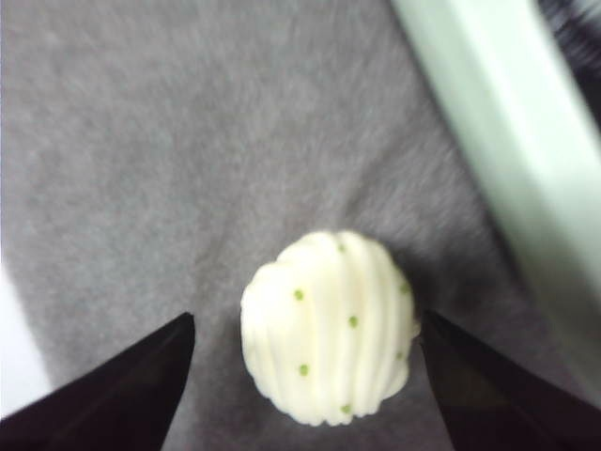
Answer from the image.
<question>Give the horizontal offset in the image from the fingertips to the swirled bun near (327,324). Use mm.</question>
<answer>4 mm to the right</answer>
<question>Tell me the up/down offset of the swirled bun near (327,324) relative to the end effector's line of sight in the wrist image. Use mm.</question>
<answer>5 mm up</answer>
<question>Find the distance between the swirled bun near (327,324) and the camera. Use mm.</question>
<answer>about 115 mm</answer>
